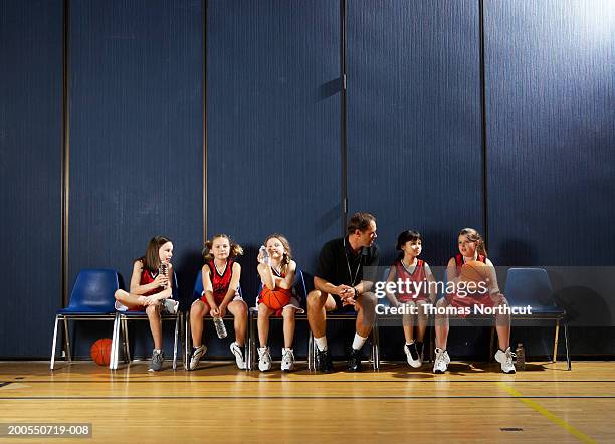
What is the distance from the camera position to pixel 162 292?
5824mm

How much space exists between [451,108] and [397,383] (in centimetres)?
264

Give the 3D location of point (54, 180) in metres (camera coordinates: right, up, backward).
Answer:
(-2.15, 0.36, -6.46)

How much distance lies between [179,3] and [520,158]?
321cm

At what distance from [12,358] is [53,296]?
60 centimetres

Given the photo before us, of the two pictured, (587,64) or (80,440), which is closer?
(80,440)

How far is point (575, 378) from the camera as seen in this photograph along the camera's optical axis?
508 cm

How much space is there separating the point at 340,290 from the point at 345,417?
1.91 meters

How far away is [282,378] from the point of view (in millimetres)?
5145

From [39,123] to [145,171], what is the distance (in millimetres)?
996

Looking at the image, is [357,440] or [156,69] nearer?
[357,440]

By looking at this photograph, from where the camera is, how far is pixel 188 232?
21.1 ft

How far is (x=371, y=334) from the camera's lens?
6125mm

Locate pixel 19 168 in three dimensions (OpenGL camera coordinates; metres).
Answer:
(-2.46, 0.46, -6.47)

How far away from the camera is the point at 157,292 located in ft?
19.5

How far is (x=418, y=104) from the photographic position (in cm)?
646

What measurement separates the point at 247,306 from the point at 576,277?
2.75m

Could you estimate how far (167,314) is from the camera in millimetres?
5855

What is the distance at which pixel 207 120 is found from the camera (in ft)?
21.2

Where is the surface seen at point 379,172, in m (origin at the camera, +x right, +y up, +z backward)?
(0.61, 0.42, -6.43)

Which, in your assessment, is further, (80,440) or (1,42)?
(1,42)
